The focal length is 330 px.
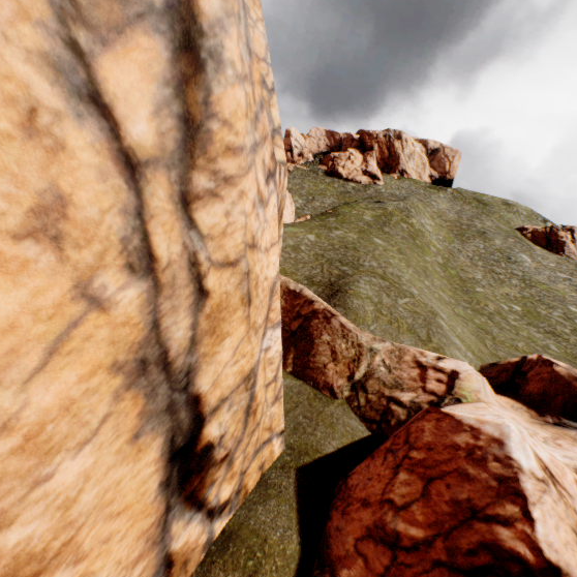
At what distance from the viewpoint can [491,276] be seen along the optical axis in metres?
36.8

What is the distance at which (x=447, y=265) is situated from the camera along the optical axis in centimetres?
3475

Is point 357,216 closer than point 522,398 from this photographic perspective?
No

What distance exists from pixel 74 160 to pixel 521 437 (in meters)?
9.81

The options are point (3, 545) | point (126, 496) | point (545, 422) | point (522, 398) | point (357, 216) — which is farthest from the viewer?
point (357, 216)

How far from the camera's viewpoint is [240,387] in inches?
272

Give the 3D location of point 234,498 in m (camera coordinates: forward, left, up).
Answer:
(8.40, 1.37, -5.38)

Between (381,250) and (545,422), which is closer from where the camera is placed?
(545,422)

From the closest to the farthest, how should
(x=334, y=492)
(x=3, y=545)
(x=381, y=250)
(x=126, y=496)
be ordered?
(x=3, y=545), (x=126, y=496), (x=334, y=492), (x=381, y=250)

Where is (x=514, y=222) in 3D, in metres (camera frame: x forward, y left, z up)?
(66.53, -46.30, 13.41)

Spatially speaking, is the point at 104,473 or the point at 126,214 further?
the point at 104,473

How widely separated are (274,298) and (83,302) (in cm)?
516

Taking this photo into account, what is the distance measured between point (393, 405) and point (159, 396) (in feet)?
31.5

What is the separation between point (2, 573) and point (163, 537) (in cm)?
312

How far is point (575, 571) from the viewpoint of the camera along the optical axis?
18.1ft

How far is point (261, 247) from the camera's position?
6606 millimetres

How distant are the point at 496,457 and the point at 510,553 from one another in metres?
2.00

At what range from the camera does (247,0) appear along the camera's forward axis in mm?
8008

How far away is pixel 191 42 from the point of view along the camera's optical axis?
383cm

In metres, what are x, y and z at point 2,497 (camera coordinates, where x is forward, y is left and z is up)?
(3.02, 2.57, -1.89)

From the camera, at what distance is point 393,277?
22435mm

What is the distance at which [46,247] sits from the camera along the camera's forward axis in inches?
109

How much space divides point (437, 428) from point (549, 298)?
112 feet
